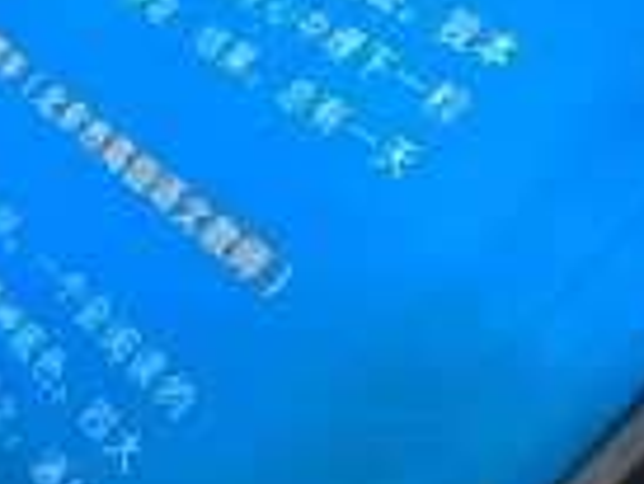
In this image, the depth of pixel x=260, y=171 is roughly four inches.
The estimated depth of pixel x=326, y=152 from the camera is four inches.
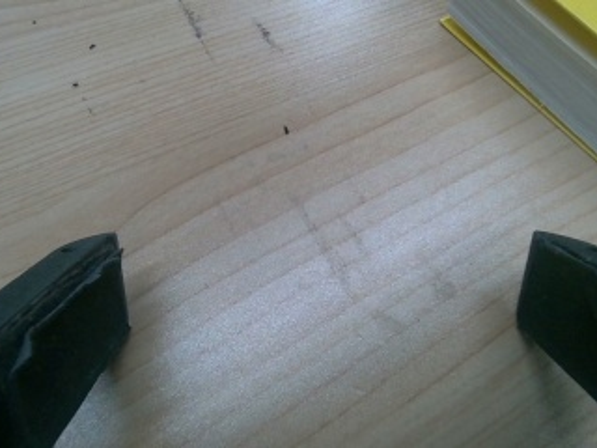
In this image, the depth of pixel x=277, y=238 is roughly four inches.
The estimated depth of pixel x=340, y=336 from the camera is four inches.
